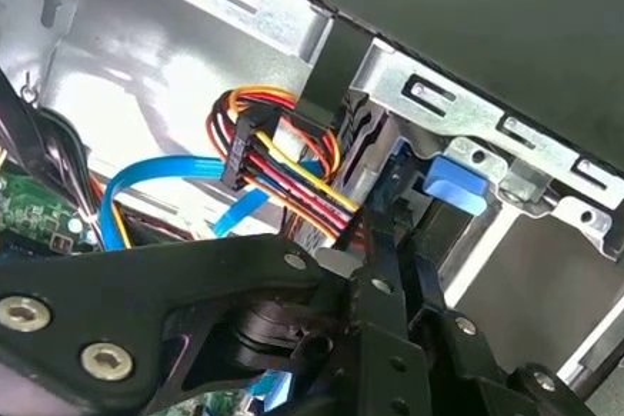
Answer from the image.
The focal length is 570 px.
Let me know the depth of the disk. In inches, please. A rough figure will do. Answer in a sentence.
The estimated depth of the disk from the camera is 6 inches.
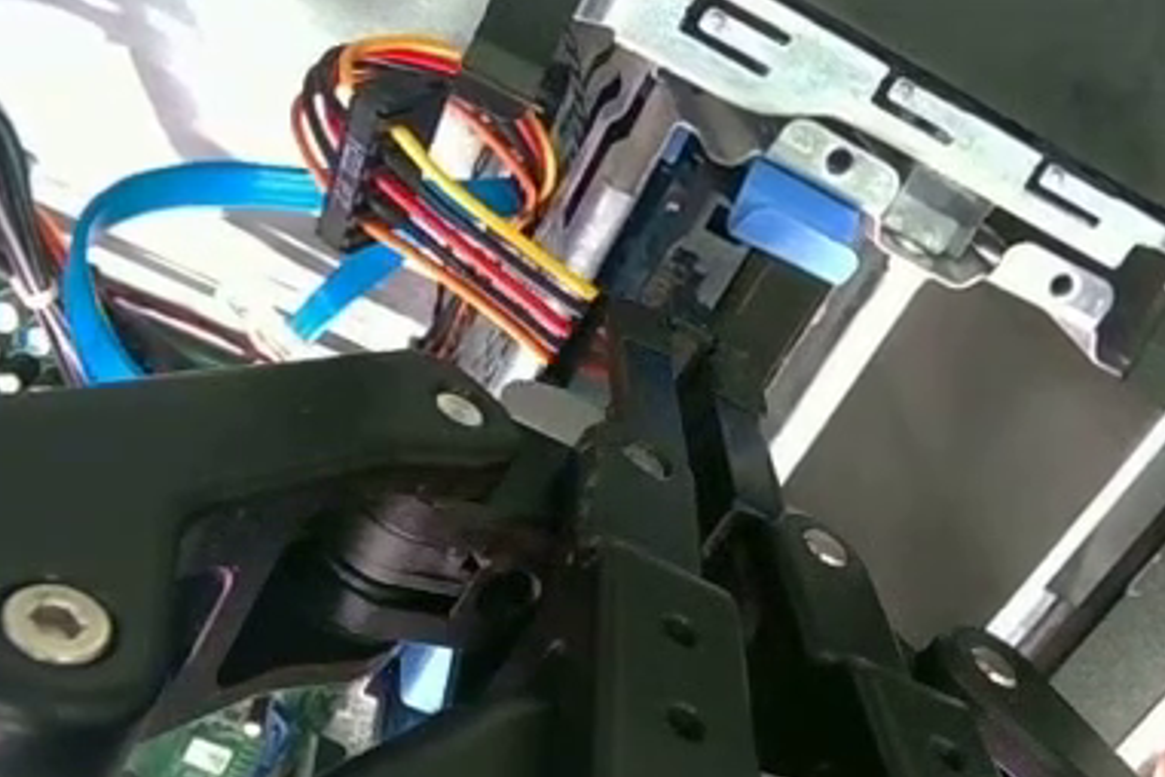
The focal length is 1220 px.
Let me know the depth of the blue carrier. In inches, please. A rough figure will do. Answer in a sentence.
The estimated depth of the blue carrier from the camera is 6 inches.
